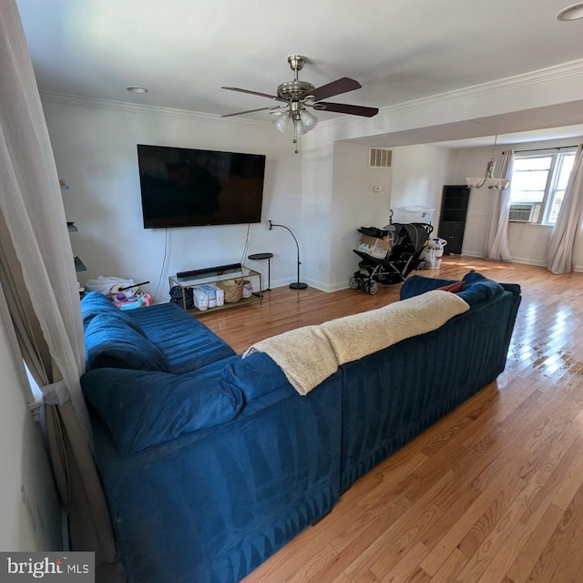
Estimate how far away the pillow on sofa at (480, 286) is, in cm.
211.3
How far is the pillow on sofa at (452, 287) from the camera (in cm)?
226.0
